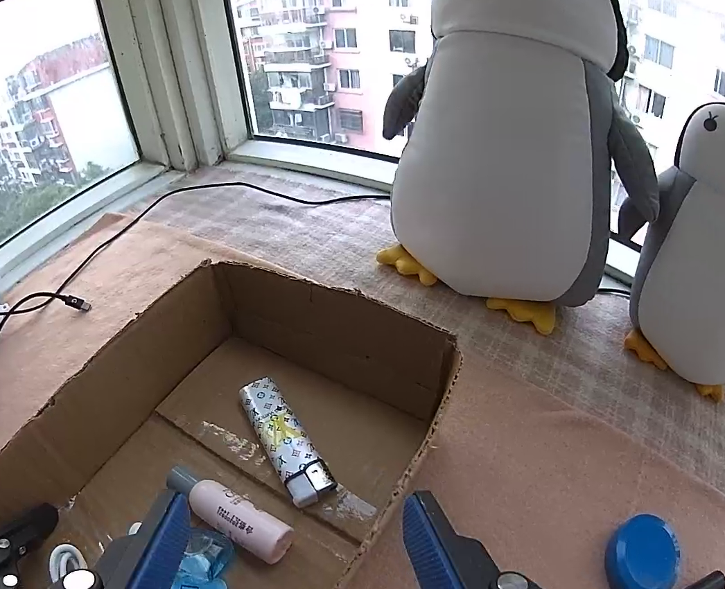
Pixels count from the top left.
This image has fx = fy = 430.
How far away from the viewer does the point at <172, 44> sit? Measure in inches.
About 17.6 in
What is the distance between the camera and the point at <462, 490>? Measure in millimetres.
About 206 mm
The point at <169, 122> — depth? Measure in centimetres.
About 50.8 cm
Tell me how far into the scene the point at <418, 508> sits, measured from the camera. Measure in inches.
About 3.8 in
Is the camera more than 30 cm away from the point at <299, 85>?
Yes
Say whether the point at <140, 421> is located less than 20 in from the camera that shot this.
Yes
